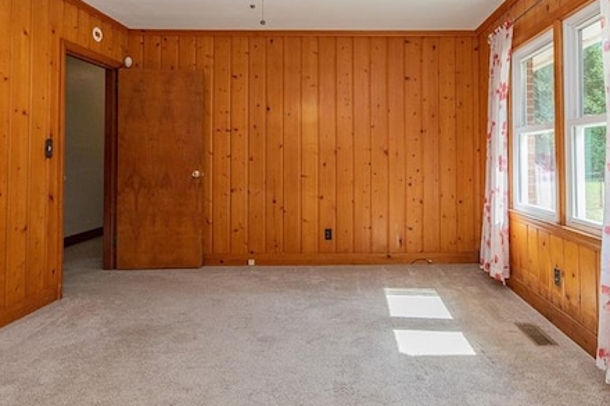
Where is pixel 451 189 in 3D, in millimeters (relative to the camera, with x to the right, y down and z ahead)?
(1571, -159, 4230)

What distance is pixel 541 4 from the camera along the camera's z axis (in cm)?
280

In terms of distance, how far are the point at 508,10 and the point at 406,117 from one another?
1319 millimetres

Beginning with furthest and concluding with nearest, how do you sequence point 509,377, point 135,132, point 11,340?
point 135,132
point 11,340
point 509,377

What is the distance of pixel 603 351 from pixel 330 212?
2.65 m

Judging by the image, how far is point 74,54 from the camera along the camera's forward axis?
3.39 metres

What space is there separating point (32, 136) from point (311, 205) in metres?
2.54

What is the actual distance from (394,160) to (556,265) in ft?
6.26

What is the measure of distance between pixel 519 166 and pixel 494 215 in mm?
468

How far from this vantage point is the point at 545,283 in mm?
2860

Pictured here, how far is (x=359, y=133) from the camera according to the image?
4214 mm

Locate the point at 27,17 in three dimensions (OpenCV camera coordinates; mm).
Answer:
(-2024, -1359, 2812)

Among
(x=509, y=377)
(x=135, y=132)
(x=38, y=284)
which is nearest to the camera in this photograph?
(x=509, y=377)

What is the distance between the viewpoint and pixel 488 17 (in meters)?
3.70

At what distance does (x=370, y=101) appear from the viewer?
4185 mm

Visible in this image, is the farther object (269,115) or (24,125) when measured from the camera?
(269,115)

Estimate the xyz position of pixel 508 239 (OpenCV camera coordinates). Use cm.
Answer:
(174, 30, 340)

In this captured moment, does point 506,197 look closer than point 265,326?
No

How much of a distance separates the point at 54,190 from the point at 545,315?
3826 millimetres

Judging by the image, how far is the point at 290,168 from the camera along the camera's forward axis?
167 inches

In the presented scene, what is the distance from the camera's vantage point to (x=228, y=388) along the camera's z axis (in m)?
1.97

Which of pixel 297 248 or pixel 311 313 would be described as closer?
pixel 311 313

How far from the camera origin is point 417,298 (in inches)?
126
